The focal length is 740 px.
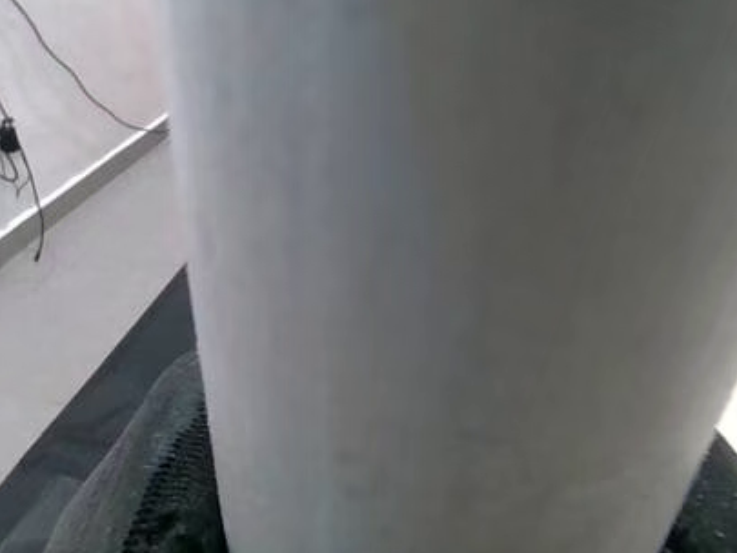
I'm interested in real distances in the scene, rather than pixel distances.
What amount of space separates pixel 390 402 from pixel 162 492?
22 mm

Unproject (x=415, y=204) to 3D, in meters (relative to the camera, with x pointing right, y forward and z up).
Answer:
(0.003, 0.049, 0.005)

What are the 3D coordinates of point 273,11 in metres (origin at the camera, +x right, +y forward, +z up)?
(-0.006, 0.047, 0.017)

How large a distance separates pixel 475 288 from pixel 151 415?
0.118 ft

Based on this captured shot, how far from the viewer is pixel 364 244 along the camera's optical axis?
5.1 cm

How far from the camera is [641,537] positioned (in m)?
0.059

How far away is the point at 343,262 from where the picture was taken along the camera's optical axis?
0.052m

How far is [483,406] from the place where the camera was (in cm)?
5.6

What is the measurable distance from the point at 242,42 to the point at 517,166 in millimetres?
19

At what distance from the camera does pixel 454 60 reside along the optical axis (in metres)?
0.045

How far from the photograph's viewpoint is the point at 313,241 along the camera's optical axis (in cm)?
5.2

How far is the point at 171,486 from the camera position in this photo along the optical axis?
0.063m

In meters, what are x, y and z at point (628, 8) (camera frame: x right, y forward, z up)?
(0.015, 0.044, 0.016)

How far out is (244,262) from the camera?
0.056 meters

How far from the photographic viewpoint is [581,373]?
0.055 m

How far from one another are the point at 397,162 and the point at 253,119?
0.010 metres
